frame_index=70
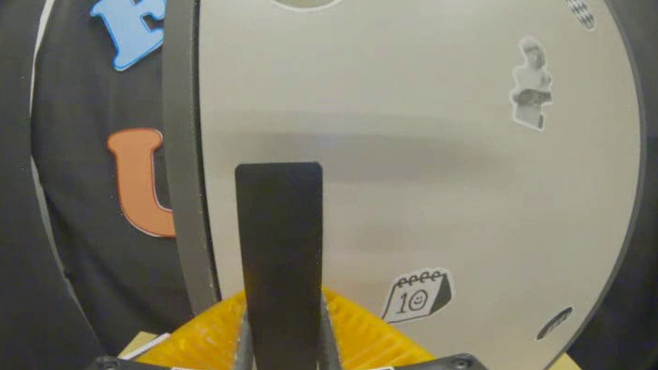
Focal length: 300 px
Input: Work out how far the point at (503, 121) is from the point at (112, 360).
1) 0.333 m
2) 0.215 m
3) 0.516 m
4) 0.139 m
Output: 2
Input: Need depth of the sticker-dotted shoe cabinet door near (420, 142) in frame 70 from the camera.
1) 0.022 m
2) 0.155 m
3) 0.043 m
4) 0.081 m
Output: 2
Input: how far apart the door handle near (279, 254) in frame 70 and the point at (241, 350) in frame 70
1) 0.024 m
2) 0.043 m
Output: 2
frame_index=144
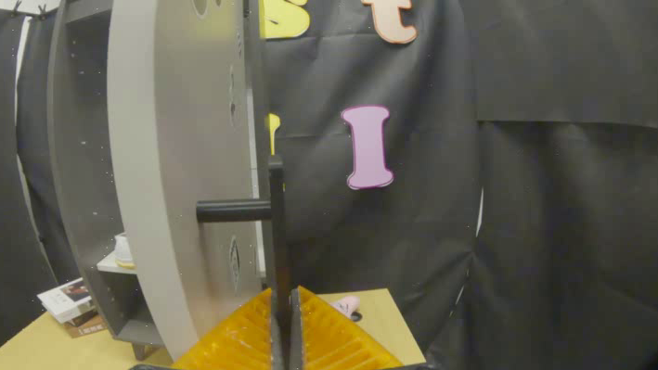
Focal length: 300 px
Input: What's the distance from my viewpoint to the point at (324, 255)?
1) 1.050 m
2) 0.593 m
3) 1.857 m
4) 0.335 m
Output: 1
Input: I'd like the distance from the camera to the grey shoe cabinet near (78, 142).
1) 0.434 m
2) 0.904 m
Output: 1
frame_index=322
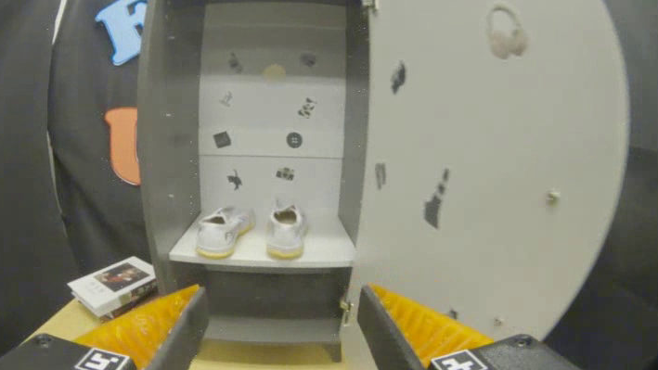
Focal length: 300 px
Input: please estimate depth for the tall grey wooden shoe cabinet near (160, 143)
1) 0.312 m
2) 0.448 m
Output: 2
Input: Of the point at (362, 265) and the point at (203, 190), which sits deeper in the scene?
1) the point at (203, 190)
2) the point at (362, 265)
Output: 1
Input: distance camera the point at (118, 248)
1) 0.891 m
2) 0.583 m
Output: 1
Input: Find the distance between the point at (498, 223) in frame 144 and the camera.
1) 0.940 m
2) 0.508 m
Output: 1
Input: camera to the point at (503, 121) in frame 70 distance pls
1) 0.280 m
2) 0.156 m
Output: 2
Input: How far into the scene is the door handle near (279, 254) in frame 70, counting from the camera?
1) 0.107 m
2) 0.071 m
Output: 1
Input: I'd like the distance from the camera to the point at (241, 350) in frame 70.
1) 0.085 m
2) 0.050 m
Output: 1
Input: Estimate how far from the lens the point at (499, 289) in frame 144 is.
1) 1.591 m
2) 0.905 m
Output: 2
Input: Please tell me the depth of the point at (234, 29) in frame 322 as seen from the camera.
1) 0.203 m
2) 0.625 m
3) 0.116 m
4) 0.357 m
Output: 2
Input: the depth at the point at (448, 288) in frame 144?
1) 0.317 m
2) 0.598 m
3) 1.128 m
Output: 3
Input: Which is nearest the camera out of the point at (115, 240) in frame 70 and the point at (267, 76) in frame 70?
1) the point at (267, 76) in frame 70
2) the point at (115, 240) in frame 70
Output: 1
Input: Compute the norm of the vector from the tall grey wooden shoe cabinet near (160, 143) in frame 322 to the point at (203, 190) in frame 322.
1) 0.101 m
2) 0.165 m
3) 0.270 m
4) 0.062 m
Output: 3
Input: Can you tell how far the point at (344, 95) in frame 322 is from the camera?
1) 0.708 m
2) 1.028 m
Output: 1
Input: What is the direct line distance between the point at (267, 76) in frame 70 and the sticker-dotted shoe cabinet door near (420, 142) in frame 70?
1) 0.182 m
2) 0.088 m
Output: 2
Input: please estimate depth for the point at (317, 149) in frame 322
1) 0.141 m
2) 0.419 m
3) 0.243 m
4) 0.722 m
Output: 4
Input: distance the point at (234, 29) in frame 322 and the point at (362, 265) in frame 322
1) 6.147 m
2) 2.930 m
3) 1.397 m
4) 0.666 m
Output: 4
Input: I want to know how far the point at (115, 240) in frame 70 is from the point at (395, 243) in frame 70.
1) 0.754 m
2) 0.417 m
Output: 1
